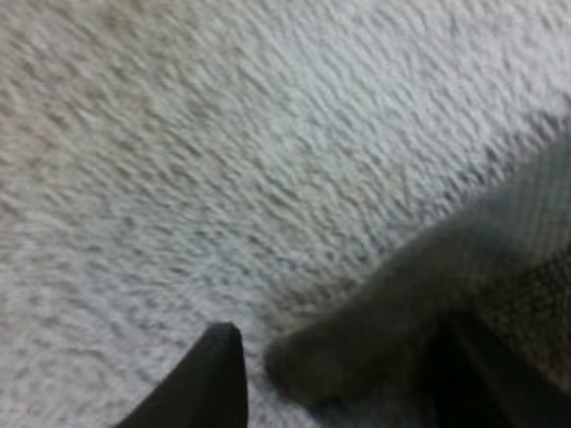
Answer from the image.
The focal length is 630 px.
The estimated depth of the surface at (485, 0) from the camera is 10.0 cm.
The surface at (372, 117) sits 10.6 cm from the camera.
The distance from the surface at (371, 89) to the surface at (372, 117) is 0.5 cm.
